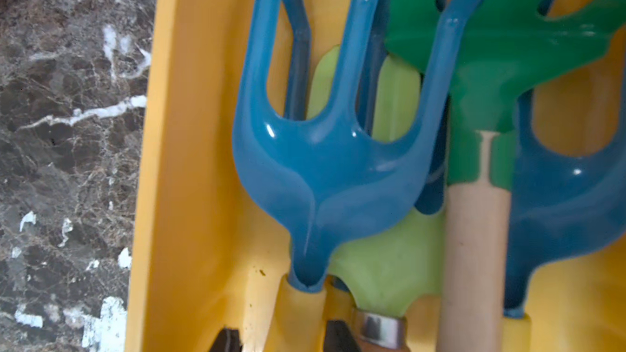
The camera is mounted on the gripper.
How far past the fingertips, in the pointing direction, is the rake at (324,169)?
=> 0.031 meters ahead.
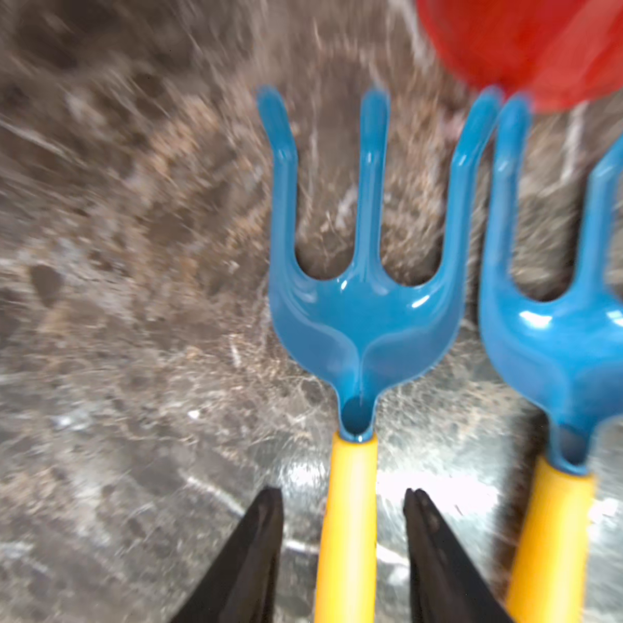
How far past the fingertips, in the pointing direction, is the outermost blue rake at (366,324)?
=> 0.051 meters ahead.
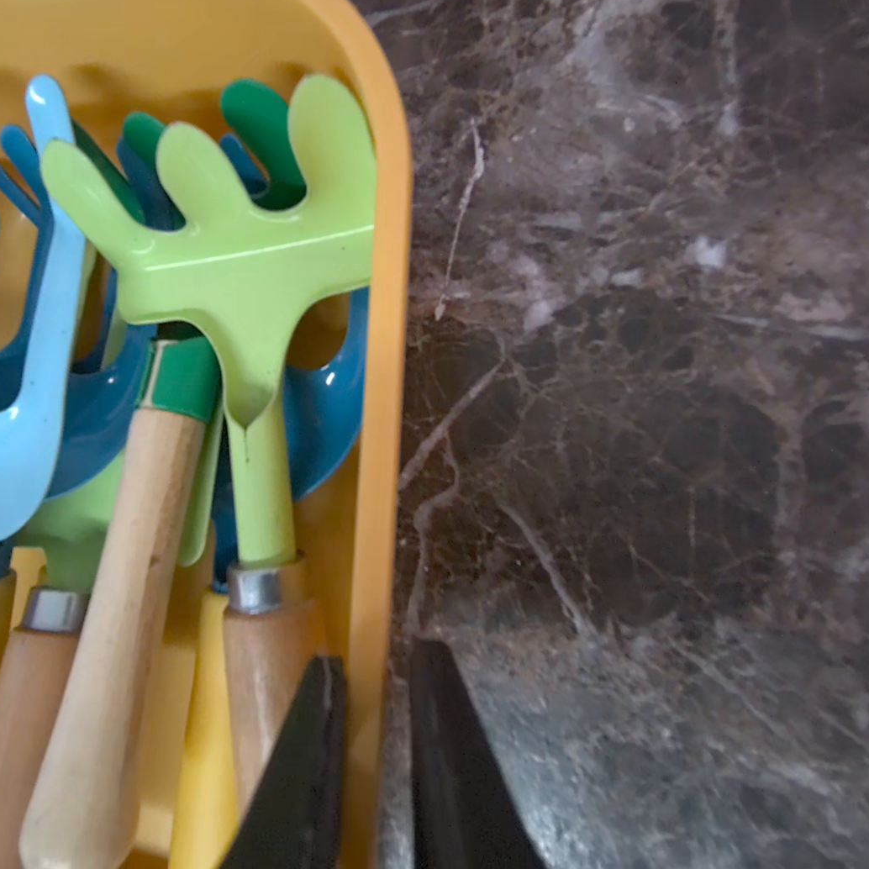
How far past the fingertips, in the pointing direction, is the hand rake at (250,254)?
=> 0.068 meters ahead.
